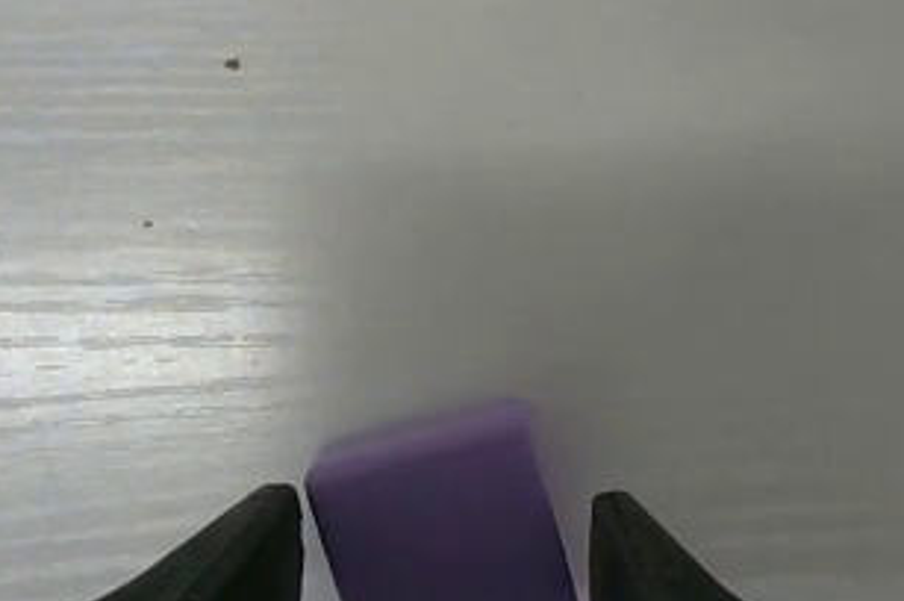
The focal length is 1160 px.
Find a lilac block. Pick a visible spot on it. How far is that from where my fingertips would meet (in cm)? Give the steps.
Where the fingertips would meet: at (440, 514), depth ~ 14.9 cm
Lilac block: at (437, 519), depth ~ 13.5 cm
Ahead = object depth - fingertip depth = 13.5 - 14.9 = -1.4 cm
Right of the fingertips ~ 0.0 cm
Down from the fingertips ~ -0.1 cm
Straight-line distance = sqrt(ahead**2 + right**2 + down**2) = sqrt((-1.4)**2 + 0.0**2 + (-0.1)**2) = 1.4 cm
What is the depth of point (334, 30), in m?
0.150
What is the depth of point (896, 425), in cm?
15.8
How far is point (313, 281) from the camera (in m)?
0.155
